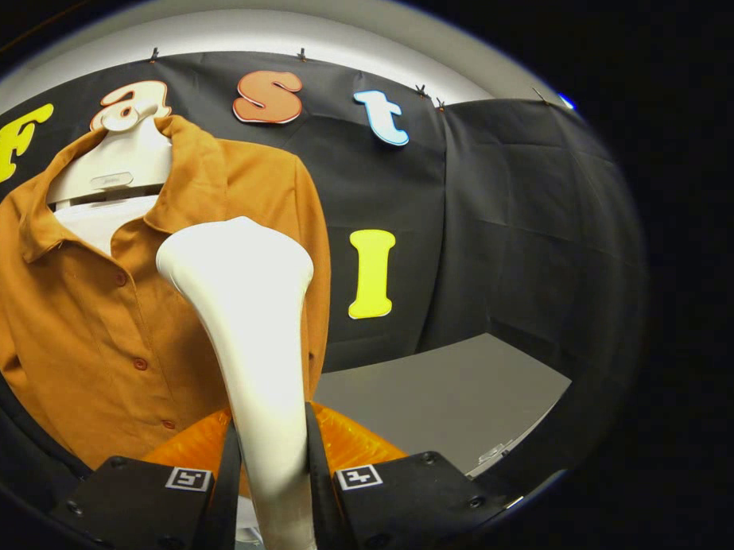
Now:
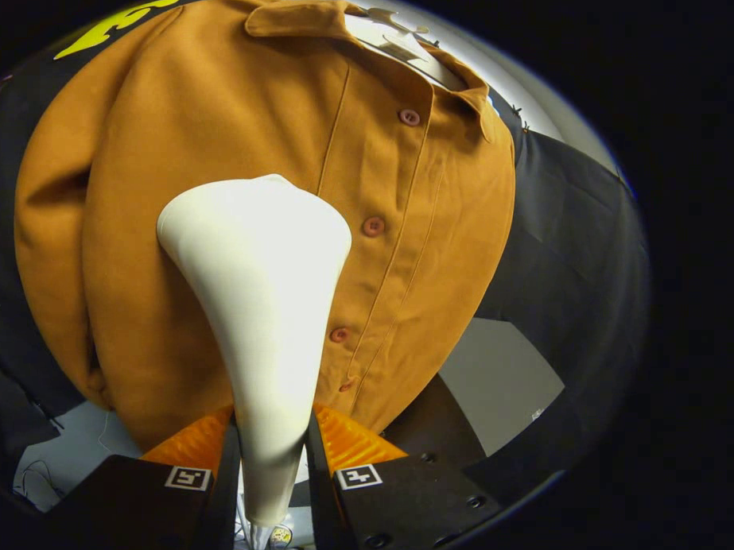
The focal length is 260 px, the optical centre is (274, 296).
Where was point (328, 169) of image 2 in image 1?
[92, 342]
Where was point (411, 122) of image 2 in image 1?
[119, 285]
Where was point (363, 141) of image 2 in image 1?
[98, 318]
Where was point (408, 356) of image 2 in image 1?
hidden
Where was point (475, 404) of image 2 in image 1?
hidden
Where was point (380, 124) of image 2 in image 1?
[102, 300]
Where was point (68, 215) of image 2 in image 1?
[22, 377]
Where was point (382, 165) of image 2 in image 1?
[116, 327]
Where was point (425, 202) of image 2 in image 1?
[163, 334]
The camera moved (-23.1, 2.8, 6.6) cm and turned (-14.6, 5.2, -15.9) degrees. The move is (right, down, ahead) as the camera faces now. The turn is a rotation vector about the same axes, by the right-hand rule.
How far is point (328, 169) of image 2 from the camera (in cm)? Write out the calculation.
In image 1: (92, 342)
Lens distortion: too large to triangulate
Depth: about 12.7 cm
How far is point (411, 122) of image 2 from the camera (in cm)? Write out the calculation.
In image 1: (119, 285)
Lens distortion: too large to triangulate
Depth: about 11.3 cm
